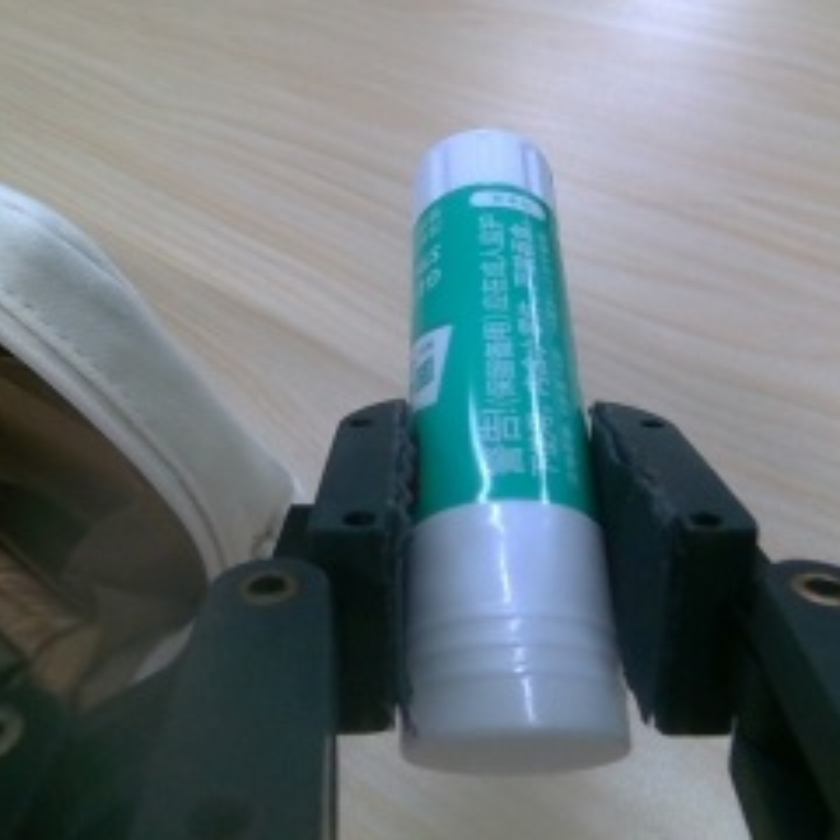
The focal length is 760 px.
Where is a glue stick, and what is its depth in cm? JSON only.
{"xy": [512, 705], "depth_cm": 7.6}
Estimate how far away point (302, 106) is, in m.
0.335
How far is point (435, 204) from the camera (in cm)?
13.8
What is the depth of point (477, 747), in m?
0.078
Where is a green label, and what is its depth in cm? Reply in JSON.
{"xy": [491, 393], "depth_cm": 9.7}
